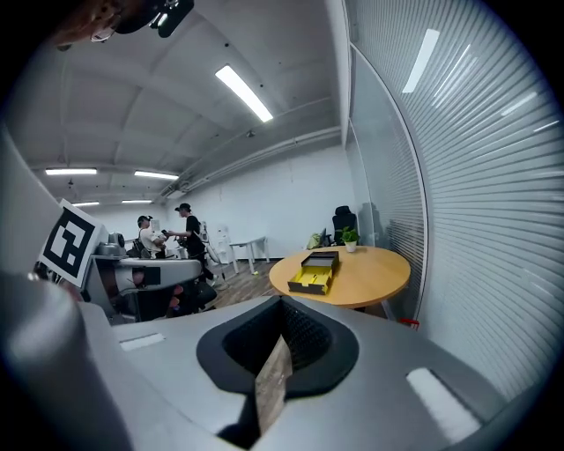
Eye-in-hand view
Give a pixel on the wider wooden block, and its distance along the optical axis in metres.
Not found
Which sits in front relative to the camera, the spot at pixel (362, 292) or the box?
spot at pixel (362, 292)
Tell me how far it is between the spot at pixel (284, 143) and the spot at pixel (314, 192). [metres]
1.30
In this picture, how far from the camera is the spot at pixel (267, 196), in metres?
3.49
